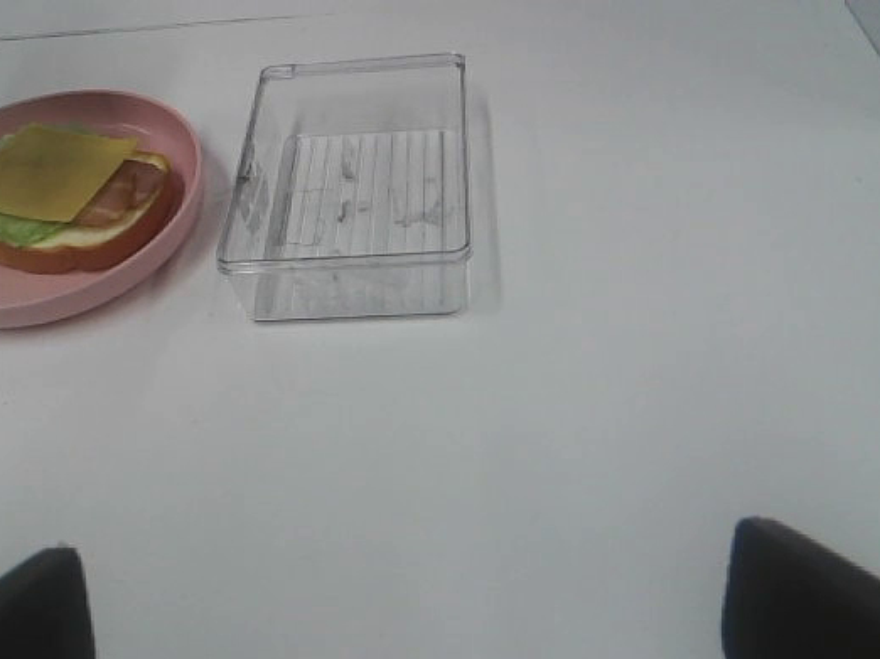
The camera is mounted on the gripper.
**What's the lateral misalignment of the meat near (135,181) relative to the jaws?
a) right 14.7 cm
b) left 14.7 cm**
b)

**Is the bread slice near (76,248) right of the gripper or left of it?
a) left
b) right**
a)

**What is the depth gap between the gripper fingertips and the meat near (135,181), along the approach direction only?
a) 61.5 cm
b) 28.9 cm
c) 42.2 cm**
c)

